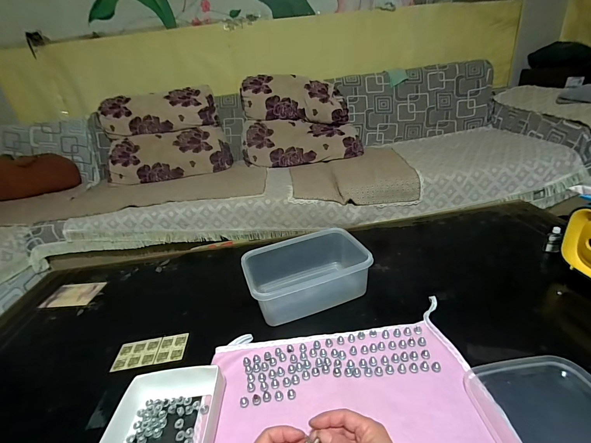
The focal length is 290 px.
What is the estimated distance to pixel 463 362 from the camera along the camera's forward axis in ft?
1.424

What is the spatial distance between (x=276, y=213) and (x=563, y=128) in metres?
1.526

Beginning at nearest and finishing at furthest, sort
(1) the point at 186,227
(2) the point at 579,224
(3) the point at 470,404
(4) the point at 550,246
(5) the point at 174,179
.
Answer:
(3) the point at 470,404
(2) the point at 579,224
(4) the point at 550,246
(1) the point at 186,227
(5) the point at 174,179

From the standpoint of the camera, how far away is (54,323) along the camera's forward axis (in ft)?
2.074

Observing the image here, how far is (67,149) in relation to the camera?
5.630 ft

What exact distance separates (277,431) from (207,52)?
1.958 metres

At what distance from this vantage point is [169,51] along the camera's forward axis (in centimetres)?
166.8

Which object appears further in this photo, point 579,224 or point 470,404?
point 579,224

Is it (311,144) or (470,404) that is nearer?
(470,404)

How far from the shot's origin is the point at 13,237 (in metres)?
1.206

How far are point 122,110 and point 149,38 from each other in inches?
17.80

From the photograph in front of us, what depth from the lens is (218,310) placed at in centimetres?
61.2

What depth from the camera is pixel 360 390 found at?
1.386ft

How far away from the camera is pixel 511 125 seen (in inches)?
73.79

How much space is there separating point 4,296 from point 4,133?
1047 millimetres

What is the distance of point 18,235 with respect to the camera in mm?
1225

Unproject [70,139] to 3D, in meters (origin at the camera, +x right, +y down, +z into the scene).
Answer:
(-1.301, -0.478, 1.708)

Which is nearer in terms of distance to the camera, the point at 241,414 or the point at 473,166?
the point at 241,414

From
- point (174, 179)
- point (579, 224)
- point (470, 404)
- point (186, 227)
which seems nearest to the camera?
point (470, 404)

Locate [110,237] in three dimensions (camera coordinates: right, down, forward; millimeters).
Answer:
(-796, 68, 1271)

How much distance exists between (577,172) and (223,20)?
6.694 ft

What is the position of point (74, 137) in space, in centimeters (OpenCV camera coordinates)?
(-128.6, -48.8, 171.8)

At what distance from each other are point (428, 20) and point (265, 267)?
7.165 ft
